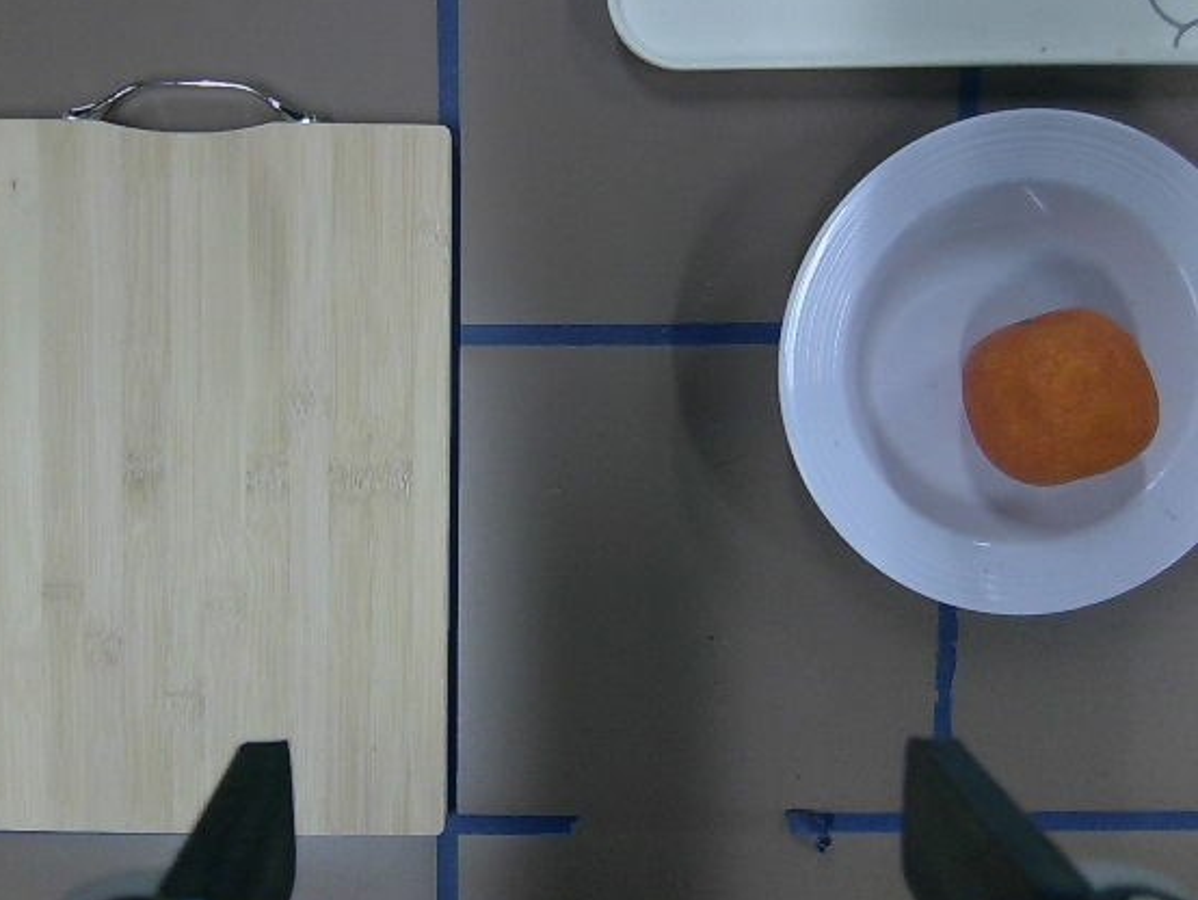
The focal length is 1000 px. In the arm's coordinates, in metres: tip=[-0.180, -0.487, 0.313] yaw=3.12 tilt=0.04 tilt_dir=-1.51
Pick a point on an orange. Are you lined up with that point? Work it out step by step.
Orange: pixel (1060, 401)
Spot straight below the gripper: (540, 482)
Error right in the image ≈ 0.208 m
Error up in the image ≈ 0.042 m
Image right, in the arm's axes = (cos(yaw), sin(yaw)) = (cos(3.12), sin(3.12)) = (-1.000, 0.022)
Image up, in the arm's axes = (-sin(yaw), cos(yaw)) = (-0.022, -1.000)
Move = error right × image right + error up × image up = 0.208 × (-1.000, 0.022) + 0.042 × (-0.022, -1.000) = (-0.209, -0.037) m
New position = tip + move = (-0.180, -0.487) + (-0.209, -0.037) = (-0.389, -0.524) m
Distance to move = √((-0.209)² + (-0.037)²) = 0.212 m
Lined up (within 0.02 m)? 0.212 ≥ 0.02, so no
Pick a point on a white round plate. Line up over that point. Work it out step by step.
White round plate: pixel (1008, 217)
Spot straight below the gripper: (540, 482)
Error right in the image ≈ 0.209 m
Error up in the image ≈ 0.121 m
Image right, in the arm's axes = (cos(yaw), sin(yaw)) = (cos(3.12), sin(3.12)) = (-1.000, 0.022)
Image up, in the arm's axes = (-sin(yaw), cos(yaw)) = (-0.022, -1.000)
Move = error right × image right + error up × image up = 0.209 × (-1.000, 0.022) + 0.121 × (-0.022, -1.000) = (-0.212, -0.116) m
New position = tip + move = (-0.180, -0.487) + (-0.212, -0.116) = (-0.392, -0.603) m
Distance to move = √((-0.212)² + (-0.116)²) = 0.242 m
Already lined up (within 0.02 m)? 0.242 ≥ 0.02, so no
